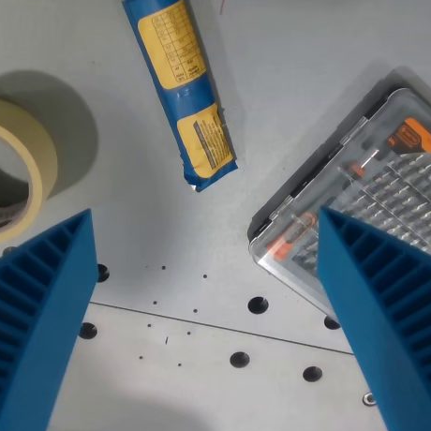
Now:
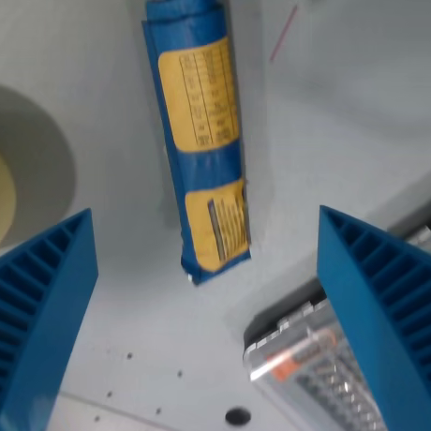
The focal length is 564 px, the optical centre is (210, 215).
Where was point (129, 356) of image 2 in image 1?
[163, 268]
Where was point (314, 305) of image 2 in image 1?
[294, 197]
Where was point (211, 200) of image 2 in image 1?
[195, 121]
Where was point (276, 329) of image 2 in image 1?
[269, 221]
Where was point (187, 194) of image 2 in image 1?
[178, 121]
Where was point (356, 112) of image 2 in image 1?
[291, 39]
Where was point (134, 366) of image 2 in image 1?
[169, 276]
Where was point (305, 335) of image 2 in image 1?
[291, 220]
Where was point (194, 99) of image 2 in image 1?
[167, 48]
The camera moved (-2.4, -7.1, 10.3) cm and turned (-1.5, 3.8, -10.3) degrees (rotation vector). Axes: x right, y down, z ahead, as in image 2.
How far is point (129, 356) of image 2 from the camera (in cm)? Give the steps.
In image 1: (163, 268)
Lens distortion: small
With the camera's turn undone = (163, 268) rotated by (1.5, -3.8, 10.3) degrees = (118, 241)
Shift in y = 241 - 356 = -115 px
Pixels from centre = 241 - 215 = 26 px
Depth = (focal length * move down - pixels from centre * move ahead) / shift = (564 * (-7.1) - 26 * 10.3) / (-115) = (-4004.4 - 267.8) / (-115) = -4272.2 / (-115) = 37.1 cm
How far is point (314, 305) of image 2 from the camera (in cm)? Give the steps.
In image 1: (294, 197)
Lens distortion: small
With the camera's turn undone = (294, 197) rotated by (1.5, -3.8, 10.3) degrees = (259, 194)
Shift in y = 194 - 305 = -111 px
Pixels from centre = 194 - 215 = -21 px
Depth = (focal length * move down - pixels from centre * move ahead) / shift = (564 * (-7.1) - (-21) * 10.3) / (-111) = (-4004.4 - (-216.3)) / (-111) = -3788.1 / (-111) = 34.1 cm
